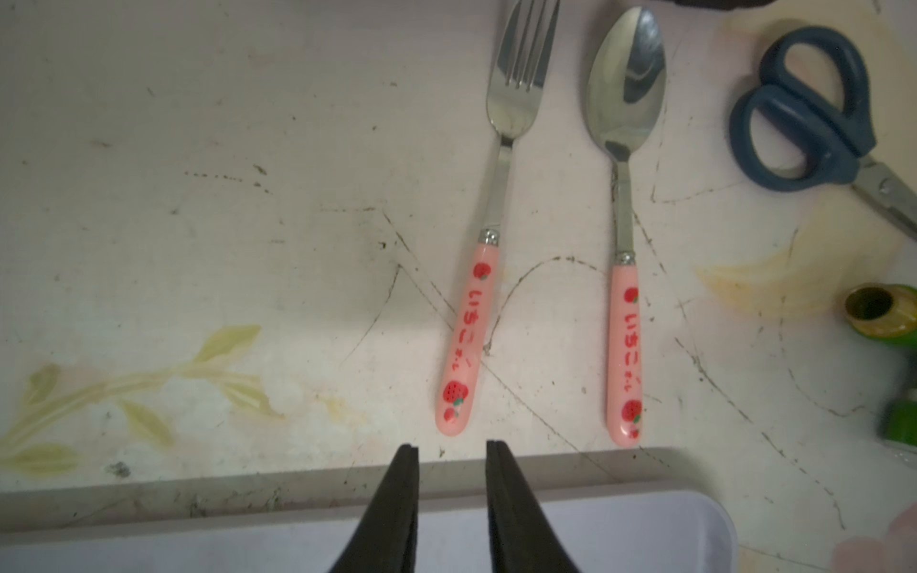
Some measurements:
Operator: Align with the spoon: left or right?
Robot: right
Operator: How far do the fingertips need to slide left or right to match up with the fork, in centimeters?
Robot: 2.9 centimeters to the right
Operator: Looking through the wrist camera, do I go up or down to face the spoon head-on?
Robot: up
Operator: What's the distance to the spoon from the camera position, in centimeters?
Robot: 13.6 centimeters
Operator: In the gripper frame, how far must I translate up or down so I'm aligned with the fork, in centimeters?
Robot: 10.3 centimeters up
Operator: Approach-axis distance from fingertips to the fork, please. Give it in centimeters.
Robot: 10.1 centimeters
